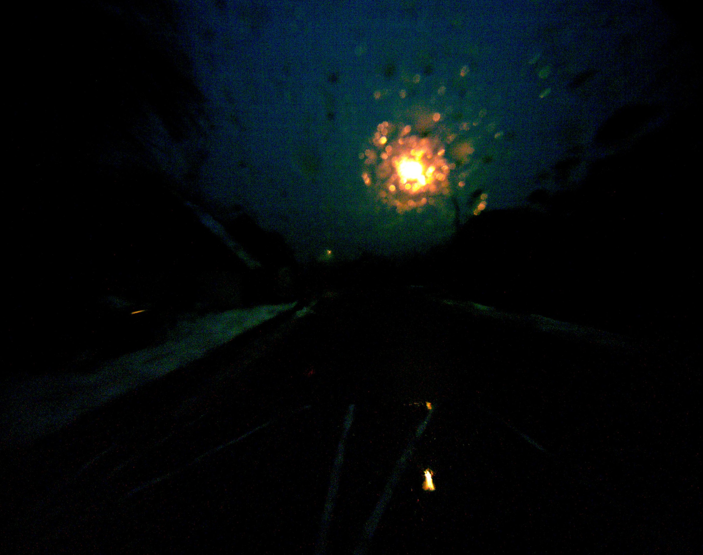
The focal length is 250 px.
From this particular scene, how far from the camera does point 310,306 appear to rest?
50.3ft

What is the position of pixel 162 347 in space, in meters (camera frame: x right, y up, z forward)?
(-4.24, -1.51, 5.51)

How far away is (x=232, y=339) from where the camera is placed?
21.3ft

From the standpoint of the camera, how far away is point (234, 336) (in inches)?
267

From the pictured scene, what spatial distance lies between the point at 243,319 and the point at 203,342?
3.78 m

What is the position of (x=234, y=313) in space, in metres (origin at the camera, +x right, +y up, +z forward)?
(-6.18, -1.74, 12.86)

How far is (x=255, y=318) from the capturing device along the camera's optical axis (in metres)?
9.81

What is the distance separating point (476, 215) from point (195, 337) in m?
39.2

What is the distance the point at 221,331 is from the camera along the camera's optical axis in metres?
7.43

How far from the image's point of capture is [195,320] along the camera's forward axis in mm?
10708

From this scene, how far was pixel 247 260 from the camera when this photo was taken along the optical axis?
15929 millimetres

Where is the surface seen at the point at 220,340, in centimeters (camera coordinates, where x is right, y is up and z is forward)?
(-330, -151, 615)

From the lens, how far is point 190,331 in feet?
25.8

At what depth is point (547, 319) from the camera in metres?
8.25

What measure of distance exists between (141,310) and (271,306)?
466 inches
